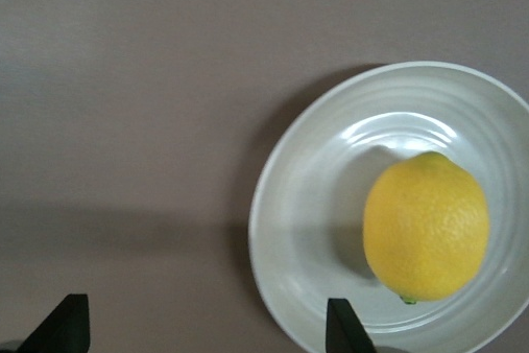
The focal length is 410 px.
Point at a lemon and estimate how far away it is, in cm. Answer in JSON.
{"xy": [426, 221], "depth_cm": 18.3}
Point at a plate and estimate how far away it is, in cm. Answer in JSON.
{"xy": [395, 112], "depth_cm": 24.7}
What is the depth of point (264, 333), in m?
0.273
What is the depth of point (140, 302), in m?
0.261
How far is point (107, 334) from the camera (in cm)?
26.2
